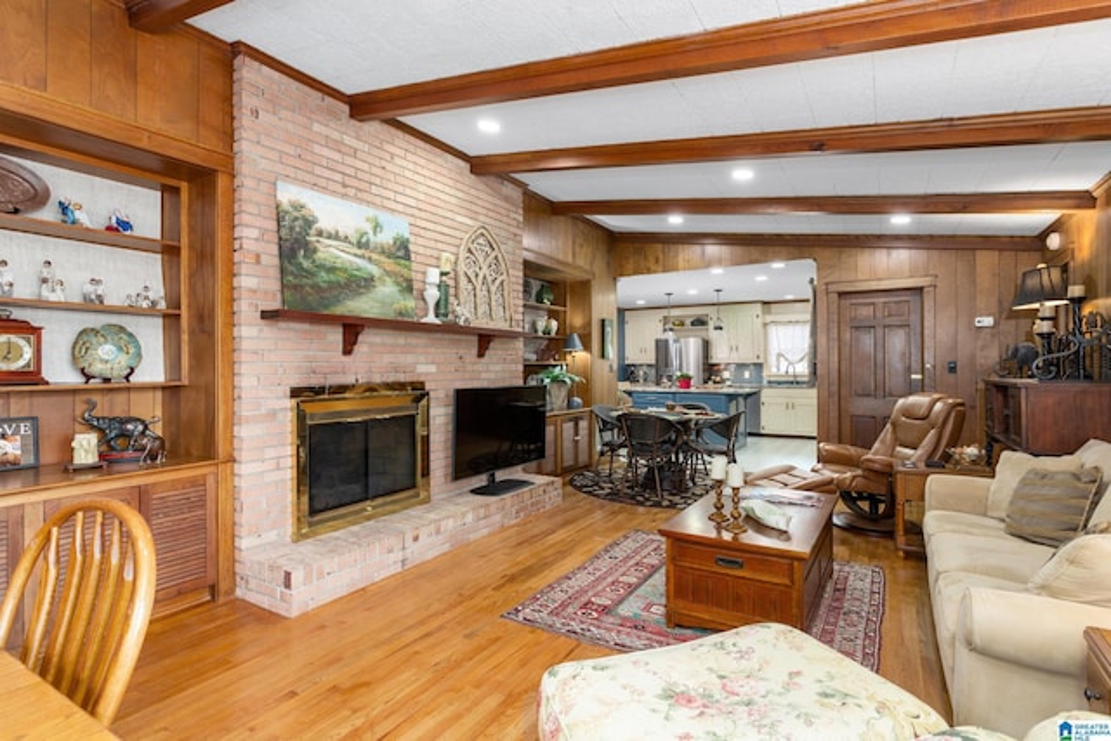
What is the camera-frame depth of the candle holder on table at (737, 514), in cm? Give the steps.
Opposite edges: (731, 487), (737, 535)
True span across the view ≈ 22.7 cm
Apparent span = sqrt((737 - 731)^2 + (535 - 487)^2) = 48 px
Focal length ≈ 600 px
Depth = focal length * true span / apparent span = 600 * 22.7 / 48 = 283.8 cm
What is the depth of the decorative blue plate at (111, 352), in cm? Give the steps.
Opposite edges: (71, 353), (142, 354)
True span across the view ≈ 35.5 cm
Apparent span = sqrt((142 - 71)^2 + (354 - 353)^2) = 71 px
Depth = focal length * true span / apparent span = 600 * 35.5 / 71 = 300.0 cm
